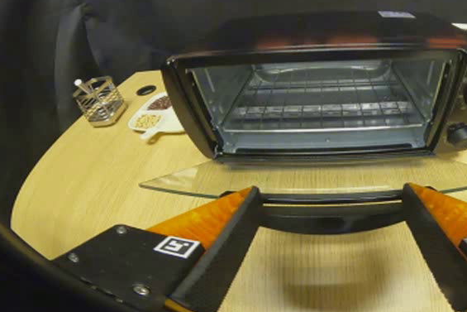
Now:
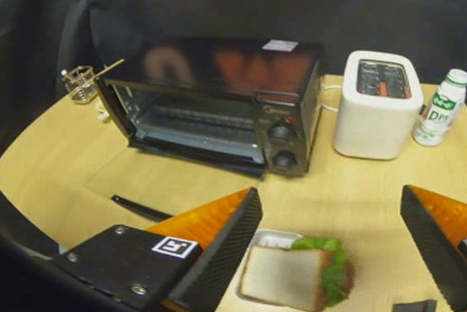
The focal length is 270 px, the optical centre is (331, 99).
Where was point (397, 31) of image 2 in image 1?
[448, 9]
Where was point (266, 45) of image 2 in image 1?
[382, 14]
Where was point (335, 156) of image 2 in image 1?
out of view
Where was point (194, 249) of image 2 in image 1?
on the gripper
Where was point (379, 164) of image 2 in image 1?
out of view
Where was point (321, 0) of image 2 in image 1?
out of view
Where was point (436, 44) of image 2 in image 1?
out of view
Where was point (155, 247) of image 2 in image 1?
on the gripper
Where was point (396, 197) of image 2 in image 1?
out of view
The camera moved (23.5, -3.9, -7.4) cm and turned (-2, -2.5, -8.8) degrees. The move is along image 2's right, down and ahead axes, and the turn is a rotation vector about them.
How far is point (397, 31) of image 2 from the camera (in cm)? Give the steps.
In image 1: (448, 9)
Lens distortion: too large to triangulate
Depth by eye ≈ 77.6 cm
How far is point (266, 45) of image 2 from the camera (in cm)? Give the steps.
In image 1: (382, 14)
Lens distortion: too large to triangulate
Depth by eye ≈ 46.1 cm
